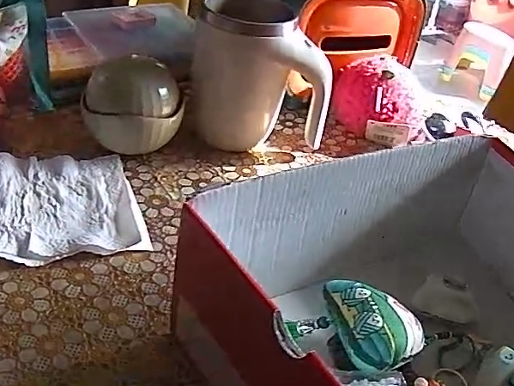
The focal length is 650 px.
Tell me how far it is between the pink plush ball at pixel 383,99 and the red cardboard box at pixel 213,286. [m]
Approximately 0.354 m.

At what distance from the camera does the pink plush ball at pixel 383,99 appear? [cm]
It's roughly 60.9 cm from the lens.

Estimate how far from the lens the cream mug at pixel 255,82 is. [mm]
That's 550 mm.

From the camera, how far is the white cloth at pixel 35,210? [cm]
Maybe 50.2 cm.

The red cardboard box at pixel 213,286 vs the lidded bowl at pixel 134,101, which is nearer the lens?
The red cardboard box is closest.

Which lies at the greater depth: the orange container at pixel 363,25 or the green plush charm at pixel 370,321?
The orange container.

